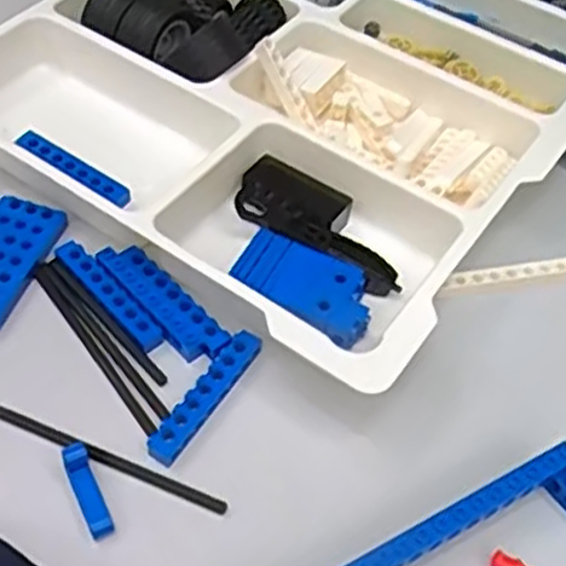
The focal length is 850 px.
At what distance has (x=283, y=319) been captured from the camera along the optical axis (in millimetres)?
318

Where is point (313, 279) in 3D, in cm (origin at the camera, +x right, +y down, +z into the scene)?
(1.2, -0.1, 35.0)

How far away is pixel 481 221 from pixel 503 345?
0.05 metres

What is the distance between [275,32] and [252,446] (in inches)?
8.82

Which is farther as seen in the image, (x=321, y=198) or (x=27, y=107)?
(x=27, y=107)

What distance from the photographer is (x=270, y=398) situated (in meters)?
0.33

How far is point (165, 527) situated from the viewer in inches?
11.60

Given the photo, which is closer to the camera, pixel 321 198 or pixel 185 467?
pixel 185 467

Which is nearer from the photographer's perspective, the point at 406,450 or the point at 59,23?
the point at 406,450

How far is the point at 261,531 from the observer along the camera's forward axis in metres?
0.30

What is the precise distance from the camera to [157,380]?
328 millimetres

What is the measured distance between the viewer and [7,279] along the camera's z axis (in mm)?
343

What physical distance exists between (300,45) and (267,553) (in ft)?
0.86

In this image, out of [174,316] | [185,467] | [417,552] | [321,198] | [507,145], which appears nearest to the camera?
[417,552]

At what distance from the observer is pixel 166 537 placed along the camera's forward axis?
293 millimetres

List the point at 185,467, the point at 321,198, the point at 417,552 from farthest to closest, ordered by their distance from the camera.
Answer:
the point at 321,198, the point at 185,467, the point at 417,552

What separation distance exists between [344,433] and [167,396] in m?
0.07

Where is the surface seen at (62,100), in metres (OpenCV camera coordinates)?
(-0.117, -0.096, 0.435)

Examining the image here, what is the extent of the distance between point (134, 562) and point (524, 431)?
156 millimetres

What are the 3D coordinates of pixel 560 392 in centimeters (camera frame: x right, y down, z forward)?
(10.9, 4.3, 34.9)

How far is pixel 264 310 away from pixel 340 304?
0.128 ft

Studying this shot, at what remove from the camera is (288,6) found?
1.488 feet

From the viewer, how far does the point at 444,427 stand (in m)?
0.34
